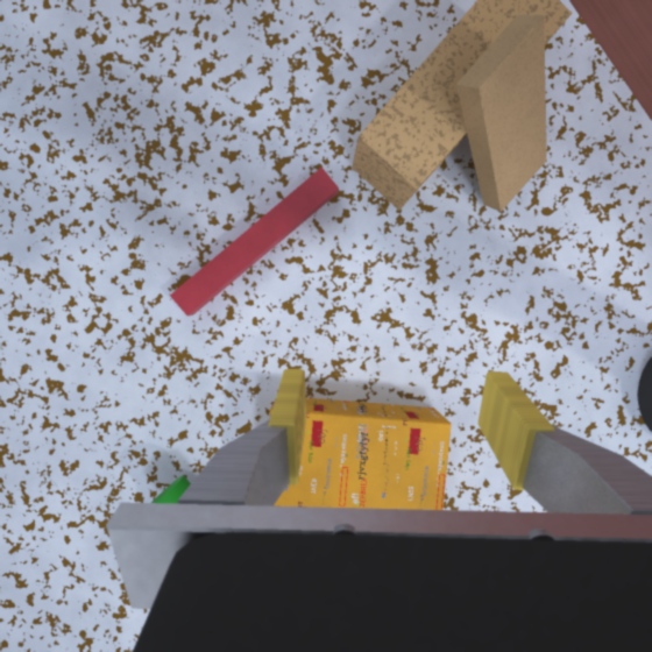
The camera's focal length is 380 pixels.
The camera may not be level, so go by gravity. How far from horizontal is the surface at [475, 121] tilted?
90°
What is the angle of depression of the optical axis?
87°
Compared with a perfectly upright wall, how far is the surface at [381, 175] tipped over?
0°
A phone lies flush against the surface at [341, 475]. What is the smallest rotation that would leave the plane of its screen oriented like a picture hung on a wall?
90°
